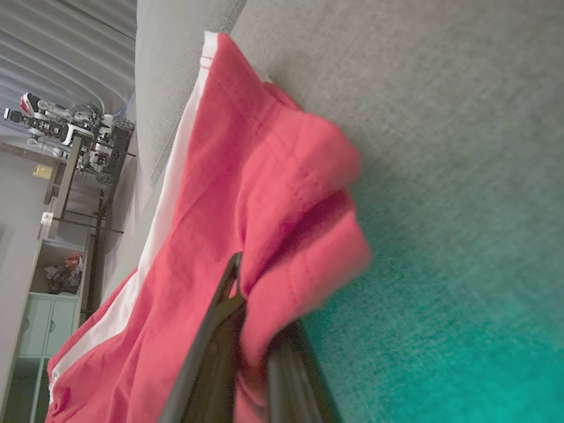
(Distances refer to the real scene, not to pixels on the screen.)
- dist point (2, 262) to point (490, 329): 3.1 meters.
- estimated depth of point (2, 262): 2.0 meters.
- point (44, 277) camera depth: 2.1 meters.
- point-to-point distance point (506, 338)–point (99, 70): 4.0 meters.
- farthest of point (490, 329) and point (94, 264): Point (94, 264).
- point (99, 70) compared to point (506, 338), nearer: Point (506, 338).
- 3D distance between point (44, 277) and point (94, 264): 0.5 meters.
